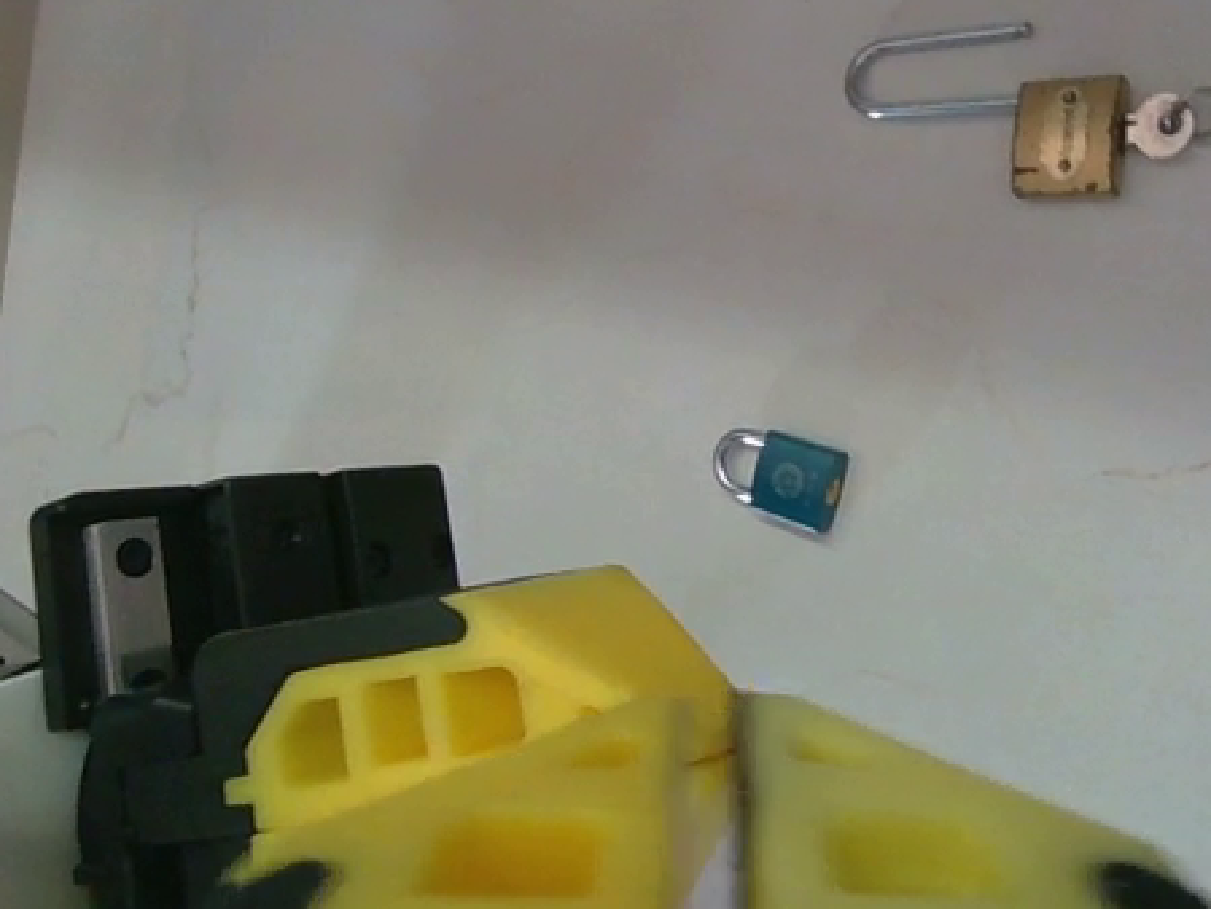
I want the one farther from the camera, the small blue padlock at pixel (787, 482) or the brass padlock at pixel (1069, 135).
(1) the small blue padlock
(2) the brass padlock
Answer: (1)
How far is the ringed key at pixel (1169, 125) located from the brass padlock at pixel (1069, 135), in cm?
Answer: 2.3 cm
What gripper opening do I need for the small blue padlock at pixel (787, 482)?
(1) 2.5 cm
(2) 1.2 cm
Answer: (1)
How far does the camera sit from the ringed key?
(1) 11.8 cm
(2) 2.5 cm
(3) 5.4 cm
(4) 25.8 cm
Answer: (4)
